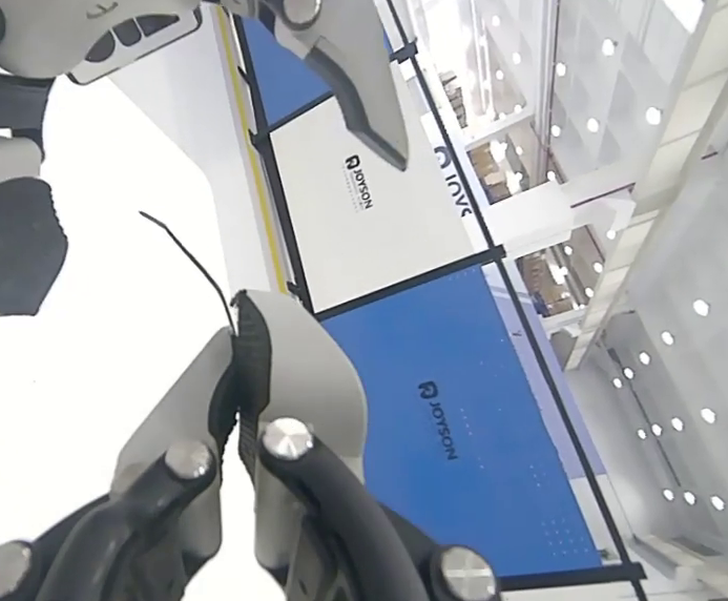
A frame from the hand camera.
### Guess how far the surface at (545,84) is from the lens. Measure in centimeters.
Its depth is about 535 cm.

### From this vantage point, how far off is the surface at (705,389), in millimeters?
It's about 5743 mm away.

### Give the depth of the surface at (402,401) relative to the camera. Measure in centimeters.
Around 207 cm.

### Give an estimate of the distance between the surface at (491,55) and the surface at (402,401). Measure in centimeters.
My estimate is 474 cm.

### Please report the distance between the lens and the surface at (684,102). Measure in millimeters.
Maybe 3749 mm.

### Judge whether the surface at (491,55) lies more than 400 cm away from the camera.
Yes.

